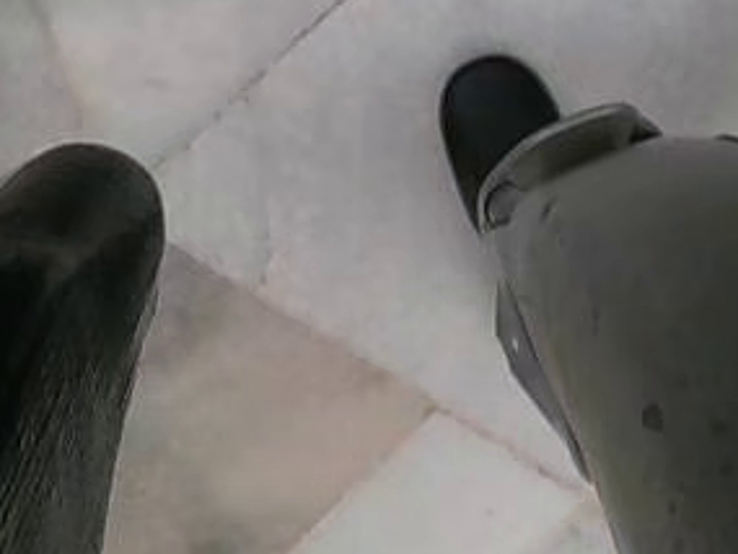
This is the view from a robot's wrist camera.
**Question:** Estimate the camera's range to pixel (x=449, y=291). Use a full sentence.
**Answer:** Looking through the camera, pixel (x=449, y=291) is about 59.7cm away.

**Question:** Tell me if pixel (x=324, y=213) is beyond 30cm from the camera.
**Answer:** Yes.

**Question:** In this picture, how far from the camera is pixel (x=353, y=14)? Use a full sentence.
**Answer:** Seen from the camera, pixel (x=353, y=14) lies at a depth of 56.2cm.

